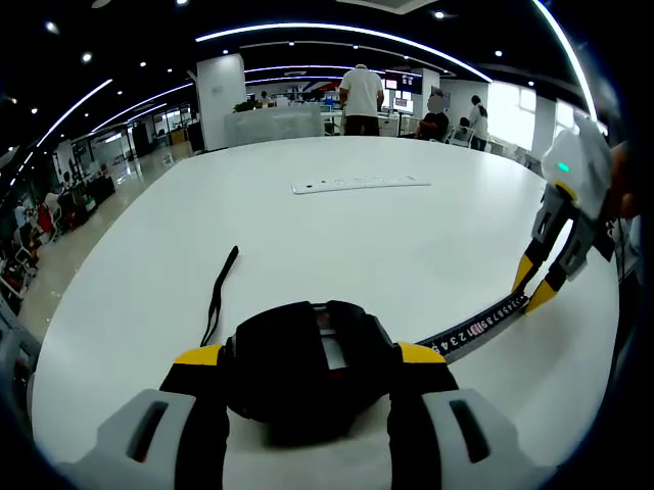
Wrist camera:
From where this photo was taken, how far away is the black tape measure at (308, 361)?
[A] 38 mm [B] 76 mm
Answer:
B
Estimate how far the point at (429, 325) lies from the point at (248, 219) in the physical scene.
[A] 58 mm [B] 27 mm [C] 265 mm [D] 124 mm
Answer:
C
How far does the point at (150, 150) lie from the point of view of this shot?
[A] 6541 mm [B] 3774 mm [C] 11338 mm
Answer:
B
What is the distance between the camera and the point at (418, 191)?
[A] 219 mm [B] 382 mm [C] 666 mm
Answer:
B
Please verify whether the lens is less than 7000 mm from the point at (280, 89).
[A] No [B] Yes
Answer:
B
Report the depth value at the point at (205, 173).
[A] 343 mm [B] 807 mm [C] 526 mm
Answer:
C
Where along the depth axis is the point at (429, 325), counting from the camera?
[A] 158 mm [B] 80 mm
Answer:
A
